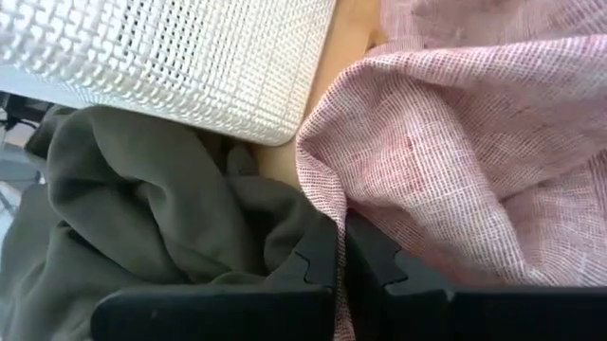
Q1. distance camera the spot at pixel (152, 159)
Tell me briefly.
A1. Depth: 192 millimetres.

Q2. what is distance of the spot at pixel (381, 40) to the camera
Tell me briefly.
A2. Roughly 210 millimetres from the viewpoint.

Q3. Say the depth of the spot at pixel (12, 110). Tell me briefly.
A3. Looks like 2014 millimetres.

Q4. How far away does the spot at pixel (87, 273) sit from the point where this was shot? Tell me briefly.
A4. The depth is 200 millimetres.

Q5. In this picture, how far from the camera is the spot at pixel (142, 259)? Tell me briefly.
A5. Approximately 202 millimetres.

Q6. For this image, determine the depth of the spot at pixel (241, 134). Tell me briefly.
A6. The camera is 220 millimetres from the spot at pixel (241, 134).

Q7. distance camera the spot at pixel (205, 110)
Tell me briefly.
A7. It's 185 millimetres away.

